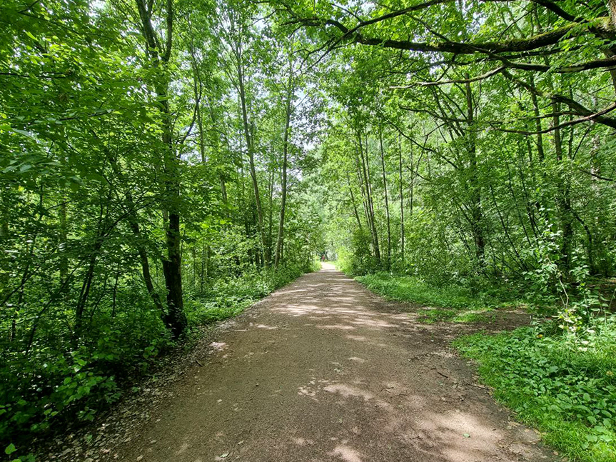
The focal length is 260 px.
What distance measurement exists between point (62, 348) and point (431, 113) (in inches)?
397

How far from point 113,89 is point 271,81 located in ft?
39.2

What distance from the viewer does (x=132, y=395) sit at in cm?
386

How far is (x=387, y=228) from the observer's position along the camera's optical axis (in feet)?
56.3

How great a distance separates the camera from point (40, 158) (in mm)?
2343

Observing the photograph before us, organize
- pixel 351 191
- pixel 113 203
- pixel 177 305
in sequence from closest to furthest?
pixel 113 203
pixel 177 305
pixel 351 191

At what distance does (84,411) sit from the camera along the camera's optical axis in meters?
3.26

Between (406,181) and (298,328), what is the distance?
46.3 ft

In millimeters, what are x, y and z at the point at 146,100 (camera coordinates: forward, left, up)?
(4460, 2649, 2155)

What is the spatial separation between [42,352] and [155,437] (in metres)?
1.71

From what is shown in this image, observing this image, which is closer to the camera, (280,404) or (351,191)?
(280,404)

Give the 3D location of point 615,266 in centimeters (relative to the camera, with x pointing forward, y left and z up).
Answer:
(704, -852, -99)

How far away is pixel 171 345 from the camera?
17.2 feet

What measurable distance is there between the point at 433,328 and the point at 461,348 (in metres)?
1.22

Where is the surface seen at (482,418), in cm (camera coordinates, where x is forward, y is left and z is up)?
(285, -194, -206)

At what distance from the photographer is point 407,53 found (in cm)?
695

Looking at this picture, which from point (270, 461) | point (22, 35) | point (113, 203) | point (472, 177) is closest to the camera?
point (270, 461)

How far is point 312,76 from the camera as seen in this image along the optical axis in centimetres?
1350

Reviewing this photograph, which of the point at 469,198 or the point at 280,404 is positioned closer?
the point at 280,404

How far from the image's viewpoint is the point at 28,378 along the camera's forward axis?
3.02 m

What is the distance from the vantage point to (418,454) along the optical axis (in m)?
2.43

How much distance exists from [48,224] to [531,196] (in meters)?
9.62
